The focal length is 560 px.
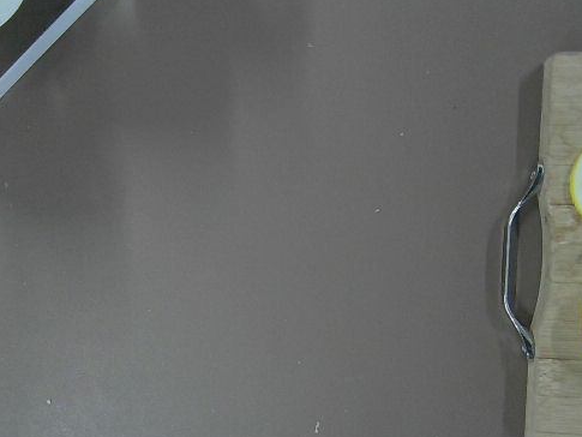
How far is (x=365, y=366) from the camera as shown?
348 mm

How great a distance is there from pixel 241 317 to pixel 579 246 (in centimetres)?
20.2

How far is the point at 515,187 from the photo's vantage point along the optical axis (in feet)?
1.108

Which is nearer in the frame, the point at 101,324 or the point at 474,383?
the point at 474,383

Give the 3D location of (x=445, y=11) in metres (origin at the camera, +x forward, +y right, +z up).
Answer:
(0.340, 0.091, 0.122)

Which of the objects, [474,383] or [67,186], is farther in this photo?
[67,186]

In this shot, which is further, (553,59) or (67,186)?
(67,186)

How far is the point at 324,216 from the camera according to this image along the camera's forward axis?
34.9 cm

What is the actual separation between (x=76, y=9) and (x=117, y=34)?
0.029m

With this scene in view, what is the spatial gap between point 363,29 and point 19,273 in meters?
0.274

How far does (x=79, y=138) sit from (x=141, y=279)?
10.1 cm

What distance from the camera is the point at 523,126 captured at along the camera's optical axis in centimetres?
33.7

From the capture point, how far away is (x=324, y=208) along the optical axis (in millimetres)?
349

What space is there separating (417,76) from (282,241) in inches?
5.07

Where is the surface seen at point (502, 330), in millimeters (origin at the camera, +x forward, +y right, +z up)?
(340, 127, -68)

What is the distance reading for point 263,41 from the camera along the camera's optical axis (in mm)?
352

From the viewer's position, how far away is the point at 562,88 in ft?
1.050

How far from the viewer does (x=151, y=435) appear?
1.193 feet

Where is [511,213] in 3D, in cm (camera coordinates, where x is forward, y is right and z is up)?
(33.6, 13.0, 0.3)

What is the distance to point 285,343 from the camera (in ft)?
1.159

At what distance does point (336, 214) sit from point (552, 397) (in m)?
0.164
